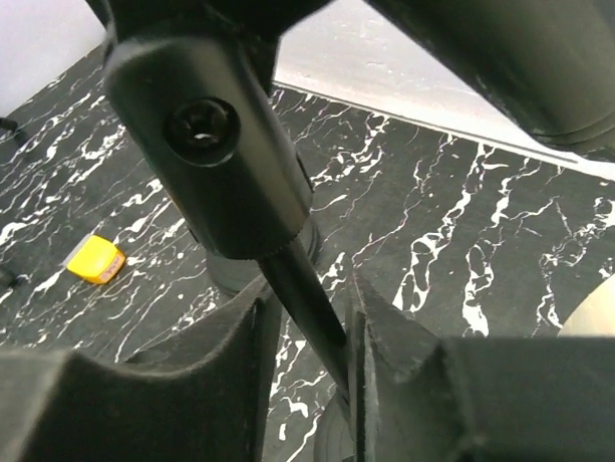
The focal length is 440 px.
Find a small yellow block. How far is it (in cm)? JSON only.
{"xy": [94, 261], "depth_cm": 43.9}
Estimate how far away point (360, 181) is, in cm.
44.7
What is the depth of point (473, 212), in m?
0.394
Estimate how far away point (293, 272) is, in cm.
10.7
